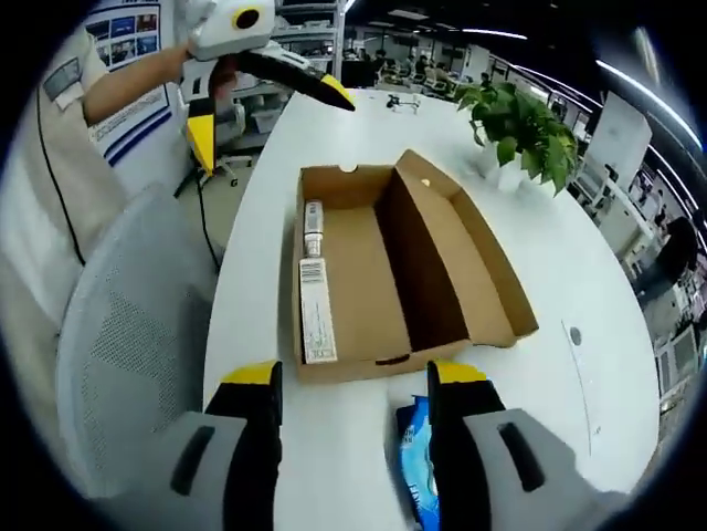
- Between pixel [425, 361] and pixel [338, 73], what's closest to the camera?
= pixel [425, 361]
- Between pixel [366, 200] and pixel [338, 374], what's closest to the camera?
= pixel [338, 374]
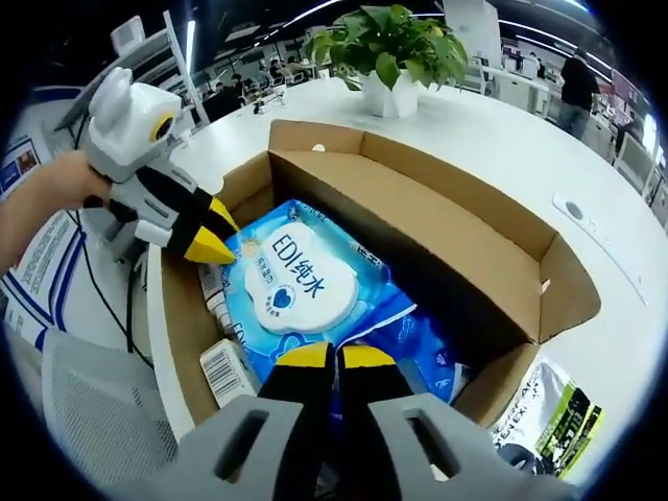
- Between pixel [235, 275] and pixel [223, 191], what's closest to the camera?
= pixel [235, 275]
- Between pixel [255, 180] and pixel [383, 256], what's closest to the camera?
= pixel [383, 256]
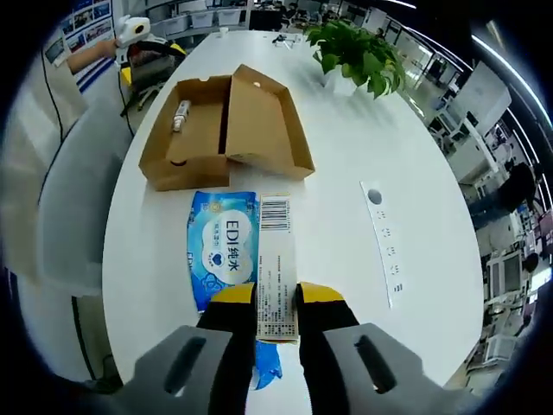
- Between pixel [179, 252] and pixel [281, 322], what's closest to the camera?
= pixel [281, 322]
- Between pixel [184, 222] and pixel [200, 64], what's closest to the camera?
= pixel [184, 222]
